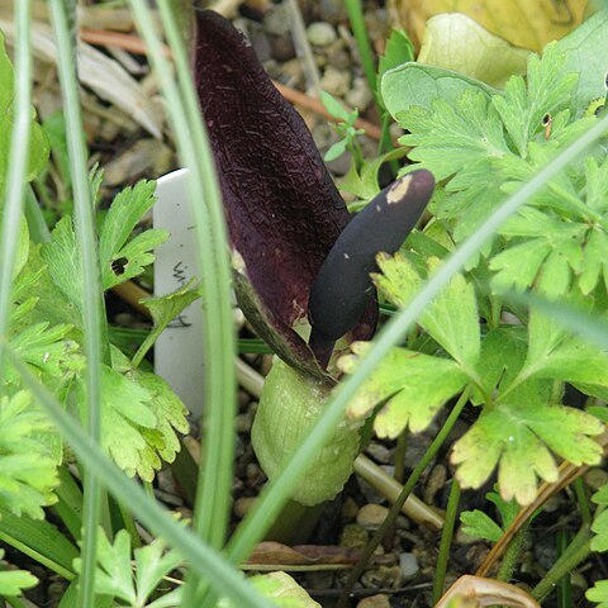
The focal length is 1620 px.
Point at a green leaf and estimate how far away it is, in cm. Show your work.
Pixel: (525, 443)
Edge pixels: (454, 462), (601, 423)
Apparent size = sqrt((601 - 454)**2 + (462 - 423)**2) = 152 px
True size ~ 3.4 cm
Distance from the camera = focal length * true size / apparent size = 1620 * 3.4 / 152 = 36.2 cm
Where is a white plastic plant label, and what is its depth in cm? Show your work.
Pixel: (171, 278)
Edge pixels: (171, 174), (194, 414)
Apparent size = sqrt((194 - 171)**2 + (414 - 174)**2) = 241 px
True size ~ 7.2 cm
Distance from the camera = focal length * true size / apparent size = 1620 * 7.2 / 241 = 48.4 cm
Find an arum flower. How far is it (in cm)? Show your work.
Pixel: (291, 247)
Edge pixels: (223, 19), (341, 487)
Apparent size = sqrt((341 - 223)**2 + (487 - 19)**2) = 483 px
True size ~ 12.2 cm
Distance from the camera = focal length * true size / apparent size = 1620 * 12.2 / 483 = 40.9 cm
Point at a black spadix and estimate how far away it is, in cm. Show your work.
Pixel: (361, 260)
Edge pixels: (310, 346), (422, 169)
Apparent size = sqrt((422 - 310)**2 + (346 - 169)**2) = 209 px
True size ~ 5.0 cm
Distance from the camera = focal length * true size / apparent size = 1620 * 5.0 / 209 = 38.8 cm
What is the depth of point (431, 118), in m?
0.410
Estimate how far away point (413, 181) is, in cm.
36.1
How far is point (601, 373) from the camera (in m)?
0.370
